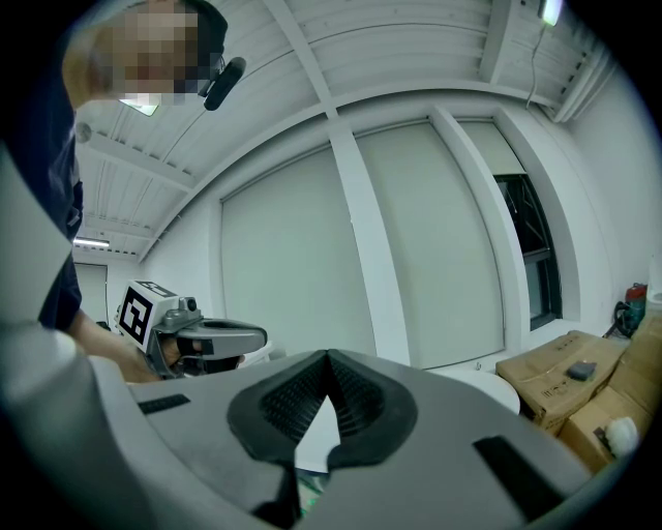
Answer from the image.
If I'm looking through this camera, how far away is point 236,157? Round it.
around 121 cm
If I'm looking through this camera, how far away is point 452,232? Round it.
around 91 cm
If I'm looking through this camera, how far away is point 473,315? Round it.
around 83 cm
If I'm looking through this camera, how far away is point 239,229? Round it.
around 144 cm
